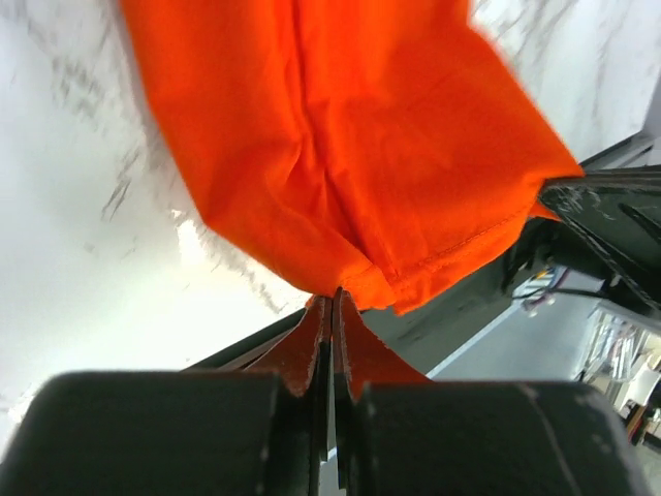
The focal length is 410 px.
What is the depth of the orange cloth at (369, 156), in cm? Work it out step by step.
Physical size ~ 18.1 cm
Endpoints: (175, 156), (570, 156)
Apparent size = 570 - 175 = 395 px
Depth = focal length * physical size / apparent size = 410 * 18.1 / 395 = 18.8 cm
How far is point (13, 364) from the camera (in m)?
0.156
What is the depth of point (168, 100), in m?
0.152
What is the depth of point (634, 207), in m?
0.185
